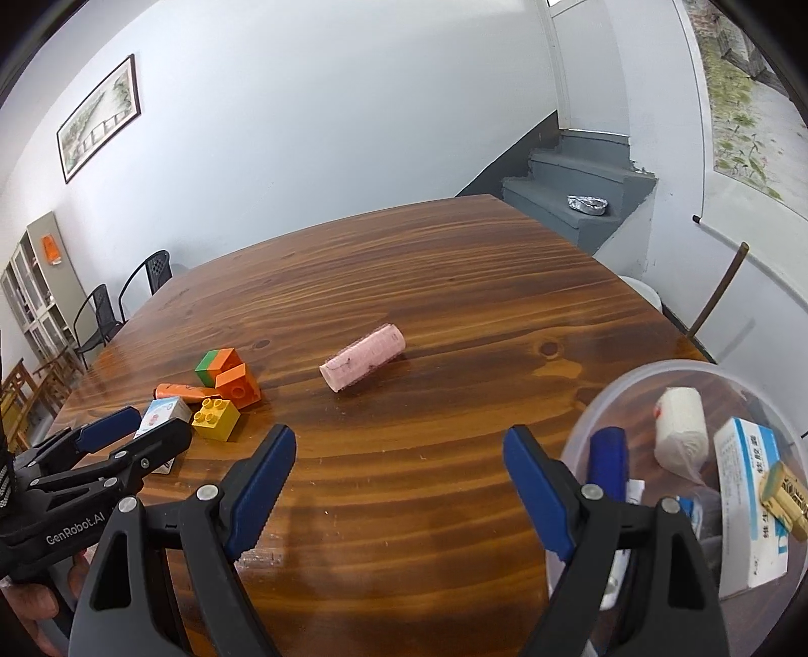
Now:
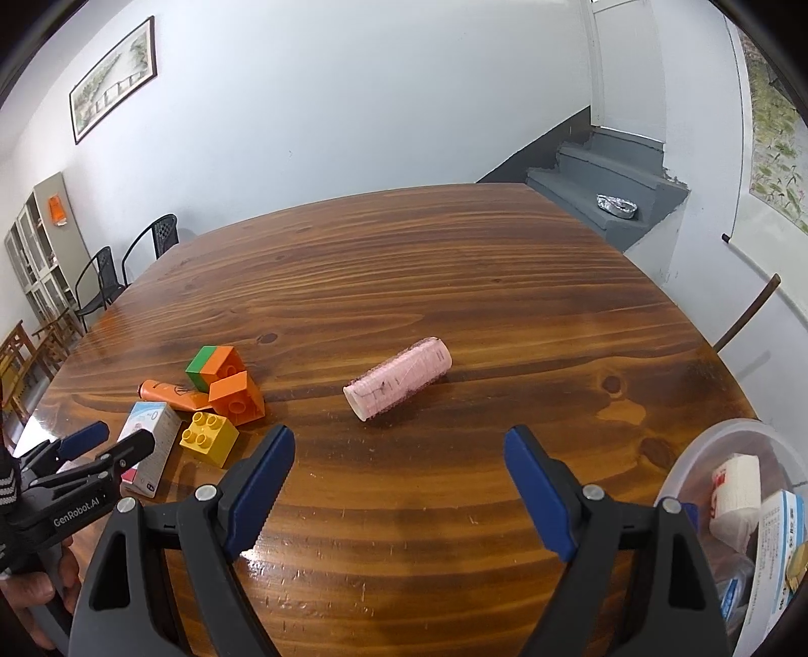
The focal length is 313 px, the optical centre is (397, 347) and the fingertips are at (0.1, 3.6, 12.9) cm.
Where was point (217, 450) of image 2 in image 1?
[223, 425]
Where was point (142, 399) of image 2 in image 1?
[157, 398]
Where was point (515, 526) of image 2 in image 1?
[457, 460]
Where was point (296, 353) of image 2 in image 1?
[284, 352]
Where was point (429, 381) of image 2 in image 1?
[388, 359]
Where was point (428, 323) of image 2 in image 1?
[392, 318]
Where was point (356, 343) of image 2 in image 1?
[333, 340]
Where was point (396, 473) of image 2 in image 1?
[361, 428]
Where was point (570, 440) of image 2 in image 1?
[508, 393]
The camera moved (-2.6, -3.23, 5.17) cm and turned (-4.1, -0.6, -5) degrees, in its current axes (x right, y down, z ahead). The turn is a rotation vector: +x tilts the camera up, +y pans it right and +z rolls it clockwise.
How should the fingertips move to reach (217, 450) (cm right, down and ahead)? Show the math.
In image 1: (223, 425)
Lens distortion: too large to triangulate
Estimated depth ≈ 17.4 cm
Right of the camera ≈ -11.9 cm
Down from the camera ≈ 6.8 cm
Offset = (right, down, depth) − fingertips = (-11.9, 6.8, 17.4) − (0.1, 3.6, 12.9) = (-12.0, 3.2, 4.5) cm
Would closing now pinch that exact spot? no
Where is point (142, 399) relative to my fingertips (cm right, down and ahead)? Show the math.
In image 1: (157, 398)
Lens distortion: too large to triangulate
Estimated depth ≈ 21.2 cm
Right of the camera ≈ -23.4 cm
Down from the camera ≈ 4.8 cm
Offset = (right, down, depth) − fingertips = (-23.4, 4.8, 21.2) − (0.1, 3.6, 12.9) = (-23.5, 1.2, 8.3) cm
Would closing now pinch that exact spot? no
